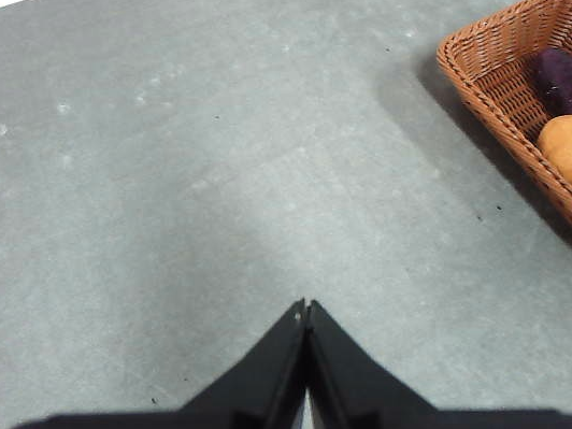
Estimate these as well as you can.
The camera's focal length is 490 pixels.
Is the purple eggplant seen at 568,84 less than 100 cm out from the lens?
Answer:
Yes
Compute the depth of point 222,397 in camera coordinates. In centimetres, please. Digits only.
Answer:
8.3
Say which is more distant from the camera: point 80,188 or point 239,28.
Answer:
point 239,28
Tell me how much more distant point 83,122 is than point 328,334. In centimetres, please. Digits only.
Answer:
43.5
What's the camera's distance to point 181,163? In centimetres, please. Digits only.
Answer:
51.3
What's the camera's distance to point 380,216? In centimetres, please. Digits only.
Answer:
47.7
